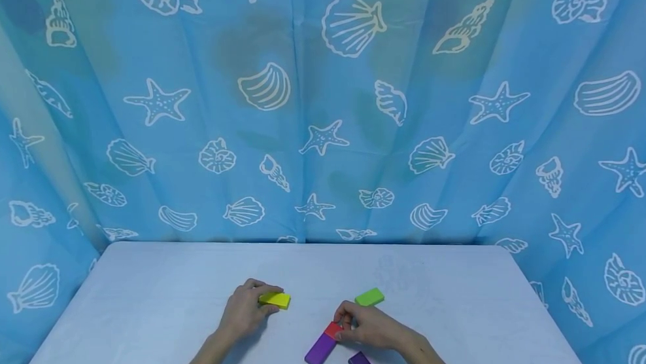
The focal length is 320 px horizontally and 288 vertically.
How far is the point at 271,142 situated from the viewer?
634 millimetres

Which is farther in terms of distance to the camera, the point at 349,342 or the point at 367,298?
the point at 367,298

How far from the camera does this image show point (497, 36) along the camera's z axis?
52.9 cm

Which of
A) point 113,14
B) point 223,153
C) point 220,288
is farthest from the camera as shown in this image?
point 220,288

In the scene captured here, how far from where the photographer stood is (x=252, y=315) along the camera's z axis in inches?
23.29

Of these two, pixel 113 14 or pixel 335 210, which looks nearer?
pixel 113 14

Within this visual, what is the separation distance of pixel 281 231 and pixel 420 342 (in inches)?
16.01

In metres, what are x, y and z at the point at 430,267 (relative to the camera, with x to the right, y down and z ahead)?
(0.253, 0.224, 0.777)

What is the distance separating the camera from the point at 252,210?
756mm

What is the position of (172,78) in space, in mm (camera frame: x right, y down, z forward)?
(-251, -190, 528)

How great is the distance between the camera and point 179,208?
0.724 metres

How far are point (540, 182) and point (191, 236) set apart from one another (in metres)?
0.828

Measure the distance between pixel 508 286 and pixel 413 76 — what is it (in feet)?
1.811

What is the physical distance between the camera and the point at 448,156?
683 mm

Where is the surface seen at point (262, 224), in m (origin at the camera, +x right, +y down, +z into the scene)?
(-0.149, 0.114, 0.793)

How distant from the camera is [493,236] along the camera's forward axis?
2.870 ft

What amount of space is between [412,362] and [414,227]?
36.3 centimetres

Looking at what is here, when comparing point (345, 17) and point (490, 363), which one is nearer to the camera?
point (345, 17)

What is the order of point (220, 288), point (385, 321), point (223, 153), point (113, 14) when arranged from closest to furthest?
point (113, 14) → point (385, 321) → point (223, 153) → point (220, 288)

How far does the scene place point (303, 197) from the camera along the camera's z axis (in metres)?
0.724

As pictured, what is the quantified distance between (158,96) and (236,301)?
427 millimetres

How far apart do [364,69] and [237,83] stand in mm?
217

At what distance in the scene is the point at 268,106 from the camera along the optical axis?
0.574m
